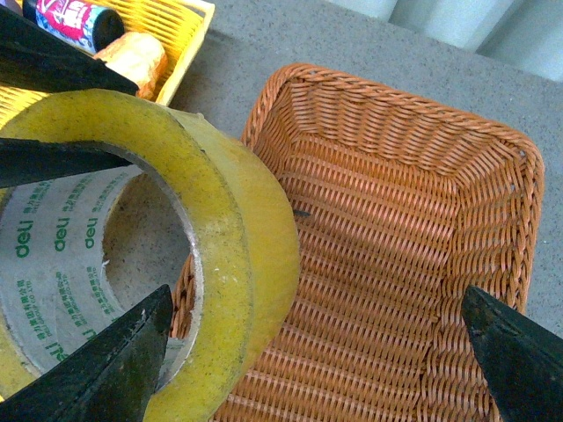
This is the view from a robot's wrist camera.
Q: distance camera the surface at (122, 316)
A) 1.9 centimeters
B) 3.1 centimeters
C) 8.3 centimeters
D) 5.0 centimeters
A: C)
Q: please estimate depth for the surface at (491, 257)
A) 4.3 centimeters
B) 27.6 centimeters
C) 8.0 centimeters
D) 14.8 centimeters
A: B)
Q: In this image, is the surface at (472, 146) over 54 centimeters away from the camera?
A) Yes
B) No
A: B)
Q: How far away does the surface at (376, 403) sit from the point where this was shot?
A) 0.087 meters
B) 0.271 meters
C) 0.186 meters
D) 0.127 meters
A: B)
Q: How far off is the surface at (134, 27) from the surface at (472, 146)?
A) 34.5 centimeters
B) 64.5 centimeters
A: A)
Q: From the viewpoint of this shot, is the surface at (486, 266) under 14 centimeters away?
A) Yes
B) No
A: B)
